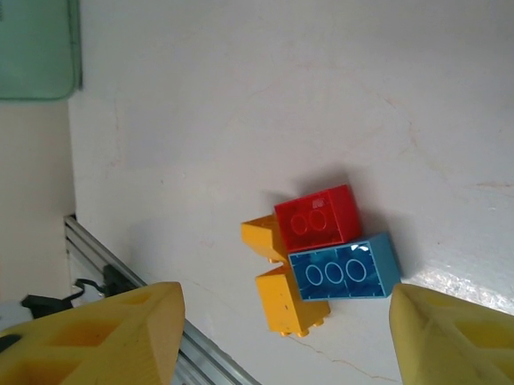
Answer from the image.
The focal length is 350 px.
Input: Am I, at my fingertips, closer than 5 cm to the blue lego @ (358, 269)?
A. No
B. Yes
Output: A. No
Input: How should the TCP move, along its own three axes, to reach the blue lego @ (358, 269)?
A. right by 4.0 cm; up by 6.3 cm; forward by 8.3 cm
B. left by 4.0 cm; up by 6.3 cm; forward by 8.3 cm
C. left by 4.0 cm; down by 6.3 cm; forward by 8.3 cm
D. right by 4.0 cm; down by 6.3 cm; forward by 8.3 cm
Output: D. right by 4.0 cm; down by 6.3 cm; forward by 8.3 cm
